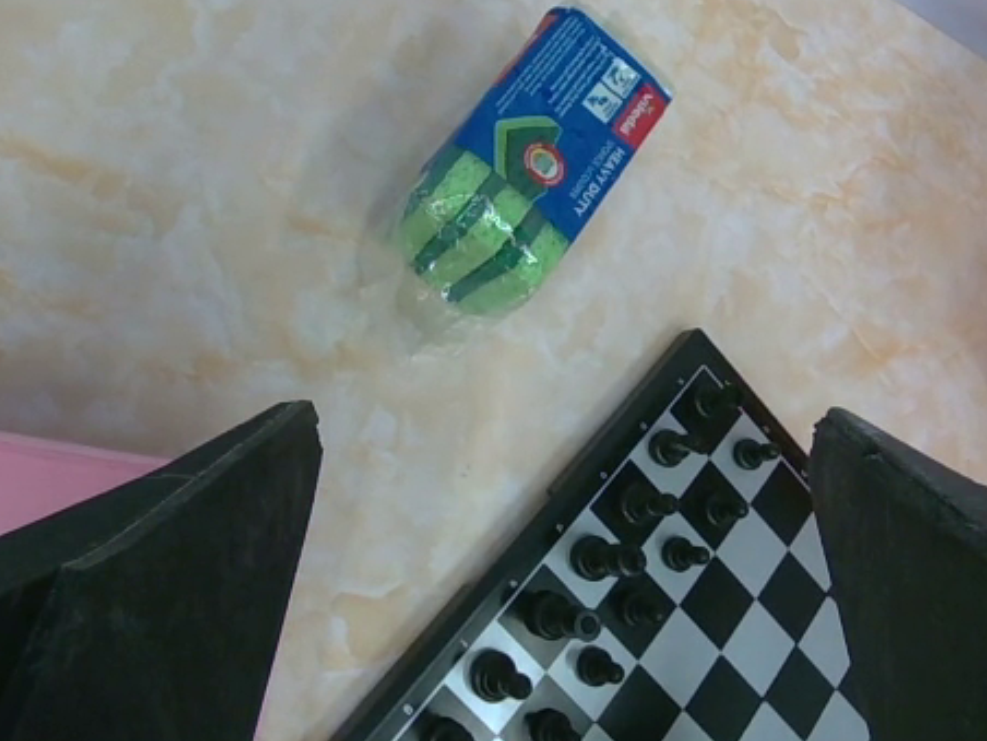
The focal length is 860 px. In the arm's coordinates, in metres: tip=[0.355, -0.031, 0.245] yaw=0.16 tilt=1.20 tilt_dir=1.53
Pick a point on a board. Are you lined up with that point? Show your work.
Board: pixel (728, 739)
Spot straight below the gripper: (311, 509)
Error right in the image: about 0.191 m
Error up in the image: about -0.097 m
Image right, in the arm's axes = (cos(yaw), sin(yaw)) = (cos(0.16), sin(0.16)) = (0.987, 0.159)
Image up, in the arm's axes = (-sin(yaw), cos(yaw)) = (-0.159, 0.987)
Move = error right * image right + error up * image up = 0.191 * (0.987, 0.159) + (-0.097) * (-0.159, 0.987) = (0.204, -0.065) m
New position = tip + move = (0.355, -0.031) + (0.204, -0.065) = (0.559, -0.096) m
Length of the move = sqrt(0.204^2 + (-0.065)^2) = 0.214 m
Lined up (within 0.02 m)? 0.214 >= 0.02, so no
